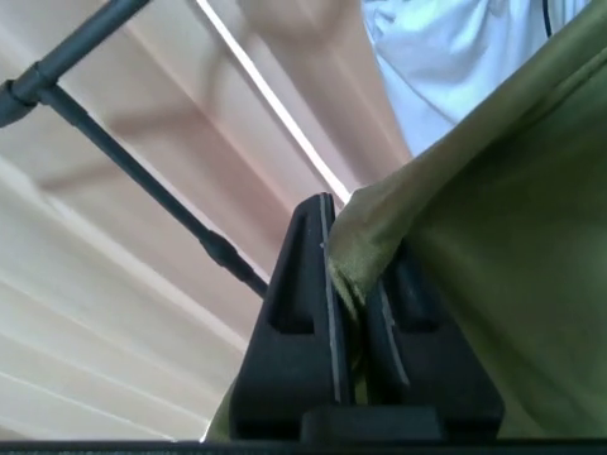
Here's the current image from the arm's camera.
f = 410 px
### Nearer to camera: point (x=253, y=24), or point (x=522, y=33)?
Point (x=522, y=33).

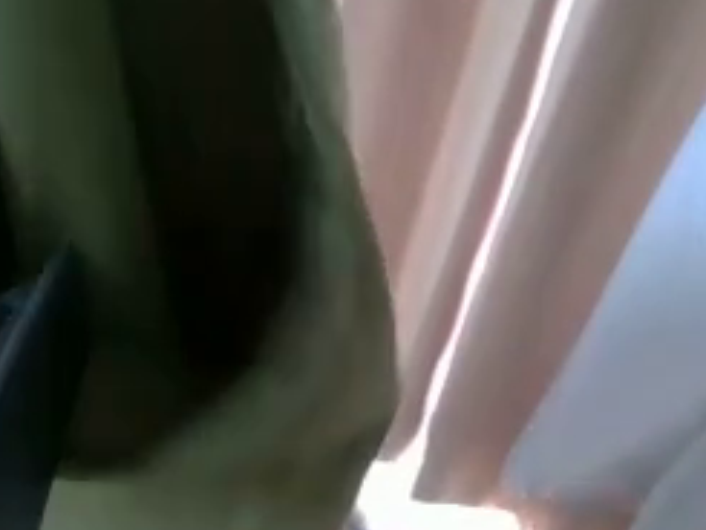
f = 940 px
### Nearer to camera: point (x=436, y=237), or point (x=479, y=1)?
Point (x=479, y=1).

